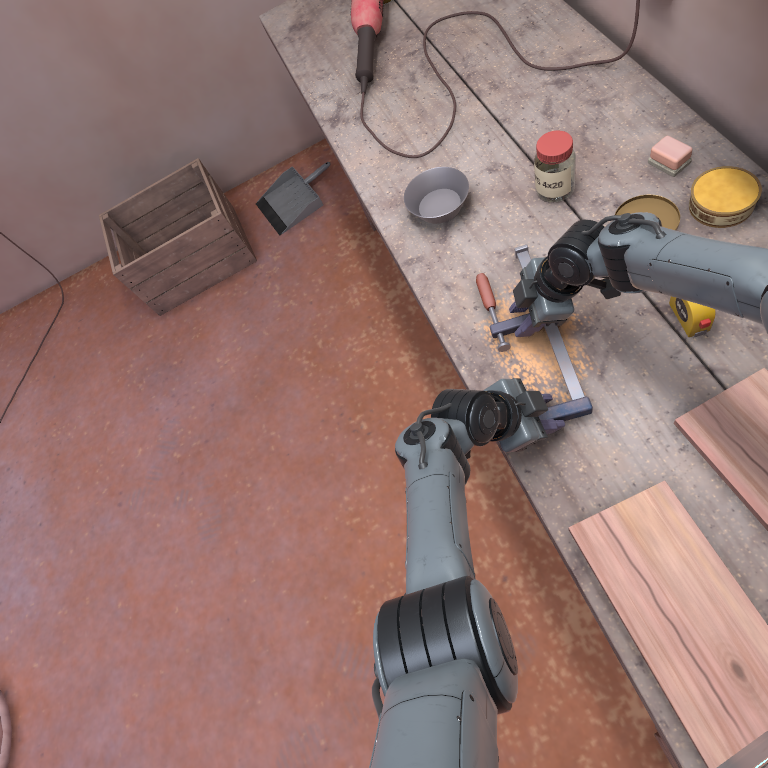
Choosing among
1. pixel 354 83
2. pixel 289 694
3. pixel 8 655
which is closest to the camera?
pixel 354 83

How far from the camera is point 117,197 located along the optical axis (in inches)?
94.63

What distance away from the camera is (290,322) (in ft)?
7.05

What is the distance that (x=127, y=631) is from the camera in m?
1.79

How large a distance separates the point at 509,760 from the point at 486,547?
49.3 centimetres

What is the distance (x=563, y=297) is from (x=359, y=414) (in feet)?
3.71

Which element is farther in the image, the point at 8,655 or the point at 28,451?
the point at 28,451

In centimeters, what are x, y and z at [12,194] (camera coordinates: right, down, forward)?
(-141.3, -72.1, 223.6)

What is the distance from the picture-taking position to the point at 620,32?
1249 millimetres

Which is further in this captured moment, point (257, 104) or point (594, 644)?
point (257, 104)

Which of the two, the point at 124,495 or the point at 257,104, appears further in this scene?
the point at 257,104

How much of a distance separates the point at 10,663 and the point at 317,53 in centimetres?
203.7

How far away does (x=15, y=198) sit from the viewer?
2252mm

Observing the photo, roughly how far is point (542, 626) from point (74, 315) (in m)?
2.18

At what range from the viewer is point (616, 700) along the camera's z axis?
1374 millimetres

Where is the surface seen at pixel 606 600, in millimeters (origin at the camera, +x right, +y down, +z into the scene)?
(300, 292, 793)

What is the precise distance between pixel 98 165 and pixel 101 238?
353mm

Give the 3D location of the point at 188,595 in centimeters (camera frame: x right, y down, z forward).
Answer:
(-59.5, 64.3, 178.8)

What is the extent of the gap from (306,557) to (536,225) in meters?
1.15

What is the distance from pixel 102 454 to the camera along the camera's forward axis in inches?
83.49

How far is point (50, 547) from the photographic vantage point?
2006 mm

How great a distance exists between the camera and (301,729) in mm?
1535

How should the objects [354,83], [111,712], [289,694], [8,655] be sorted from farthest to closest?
[8,655]
[111,712]
[289,694]
[354,83]
